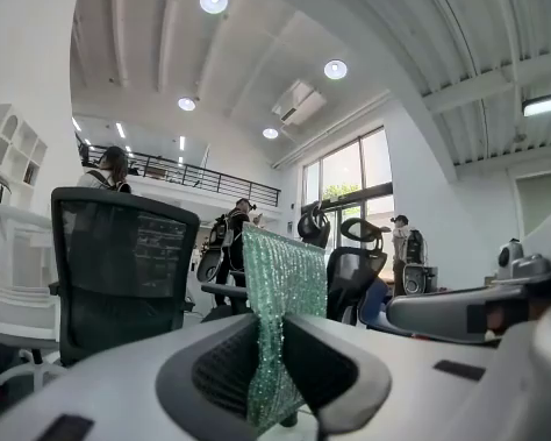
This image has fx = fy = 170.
The photo places the surface at column 294, row 156 at a depth of 6.03 meters.
The straight-line distance between the surface at column 272, row 164 and the surface at column 342, row 121 is 3.20 meters.
From the surface at column 294, row 156 to the surface at column 320, row 190 it is 1.59 meters.
The distance from the surface at column 177, row 217 to the surface at column 256, row 119 is 5.80 meters.
Looking at the surface at column 272, row 164 and the surface at column 177, row 217, the camera sits closer to the surface at column 177, row 217.
The estimated depth of the surface at column 256, row 119 from the camera is 5.25 meters.
Looking at the surface at column 342, row 121 and the surface at column 128, row 331, what sits nearer the lens is the surface at column 128, row 331.
